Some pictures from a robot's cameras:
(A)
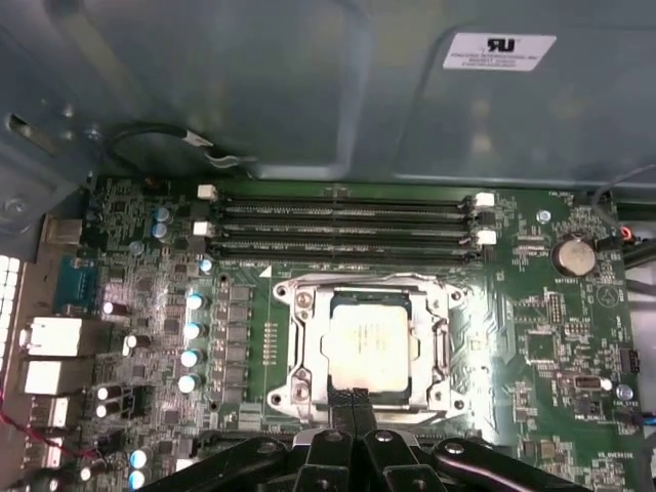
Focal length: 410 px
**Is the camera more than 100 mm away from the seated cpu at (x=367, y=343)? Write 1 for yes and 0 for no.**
1

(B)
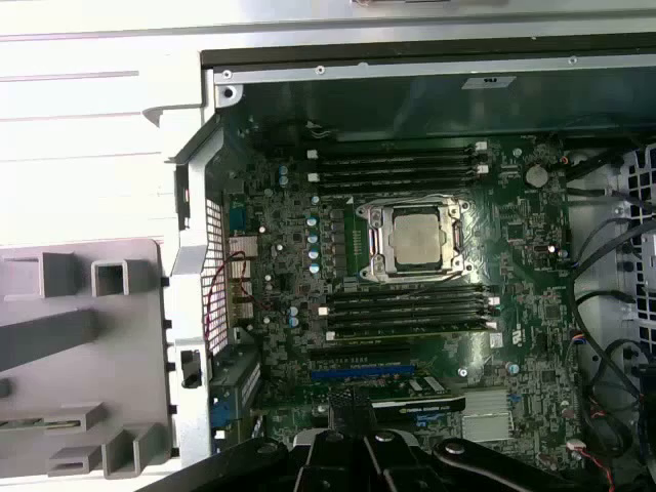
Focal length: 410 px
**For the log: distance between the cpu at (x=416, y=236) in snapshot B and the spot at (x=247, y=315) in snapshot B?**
~161 mm

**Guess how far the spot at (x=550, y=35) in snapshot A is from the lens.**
117 mm.

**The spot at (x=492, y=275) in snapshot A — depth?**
Looks like 222 mm.

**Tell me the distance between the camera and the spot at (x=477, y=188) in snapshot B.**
That's 366 mm.

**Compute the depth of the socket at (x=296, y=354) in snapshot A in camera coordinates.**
Looks like 209 mm.

